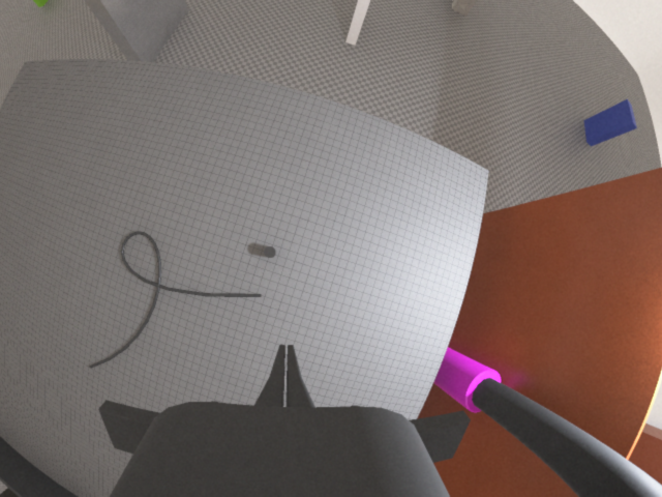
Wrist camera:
gripper tip distance to the cap @ x=269, y=252 (cm) = 29.7
finger-to-spot at x=290, y=314 gap (cm) = 31.3
the spot at x=173, y=297 L/R of the jaws = left
jaws-to-spot at x=337, y=384 translation (cm; positive means right and down and forward) = (7.8, 21.8, 27.4)
TCP advance needed to reach the spot at x=173, y=297 (cm) = 29.5
